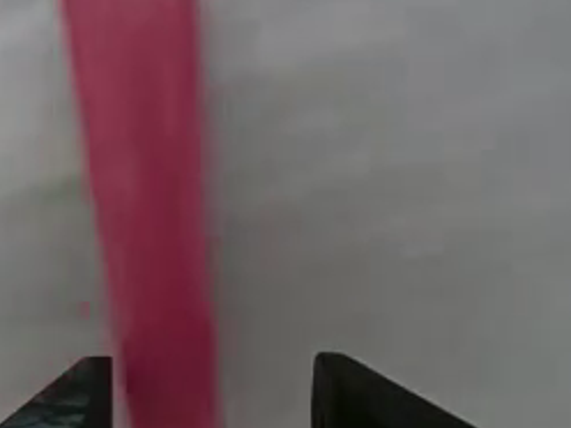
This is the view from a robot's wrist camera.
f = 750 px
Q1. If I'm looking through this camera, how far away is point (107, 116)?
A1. 4.1 in

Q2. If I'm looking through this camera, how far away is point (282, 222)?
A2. 4.5 in

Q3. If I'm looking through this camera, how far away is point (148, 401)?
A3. 4.4 in

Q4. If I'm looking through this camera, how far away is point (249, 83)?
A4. 4.3 in

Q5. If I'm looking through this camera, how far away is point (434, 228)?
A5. 4.7 in

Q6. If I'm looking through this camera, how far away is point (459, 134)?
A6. 4.6 in

